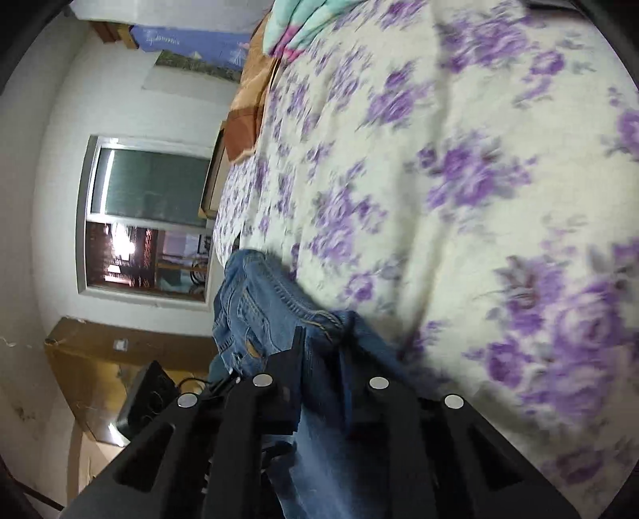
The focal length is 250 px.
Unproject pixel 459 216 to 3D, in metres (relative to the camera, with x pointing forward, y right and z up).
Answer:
(0.097, 0.063, 0.025)

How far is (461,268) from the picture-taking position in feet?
0.31

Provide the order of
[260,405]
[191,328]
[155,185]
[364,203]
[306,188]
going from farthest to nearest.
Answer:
[191,328], [155,185], [306,188], [364,203], [260,405]

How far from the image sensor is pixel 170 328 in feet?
5.26

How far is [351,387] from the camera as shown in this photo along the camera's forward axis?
8.3 centimetres

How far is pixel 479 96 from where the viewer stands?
0.08 m

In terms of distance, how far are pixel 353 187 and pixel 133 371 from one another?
1696mm

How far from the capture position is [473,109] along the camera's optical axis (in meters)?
0.09

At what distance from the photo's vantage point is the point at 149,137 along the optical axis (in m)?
1.14

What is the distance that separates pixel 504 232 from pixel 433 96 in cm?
8.8

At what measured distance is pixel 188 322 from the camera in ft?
5.47

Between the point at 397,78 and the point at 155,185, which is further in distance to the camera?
the point at 155,185

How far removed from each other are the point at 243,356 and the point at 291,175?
21.1 cm

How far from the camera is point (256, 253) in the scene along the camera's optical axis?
0.832ft

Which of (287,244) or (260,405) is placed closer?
(260,405)

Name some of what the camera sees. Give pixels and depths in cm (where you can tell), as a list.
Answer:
- denim (315, 419): 10.6 cm
- window (147, 219)

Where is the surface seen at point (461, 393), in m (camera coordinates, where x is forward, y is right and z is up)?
(0.083, 0.060, -0.052)

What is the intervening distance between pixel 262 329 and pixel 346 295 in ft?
0.29
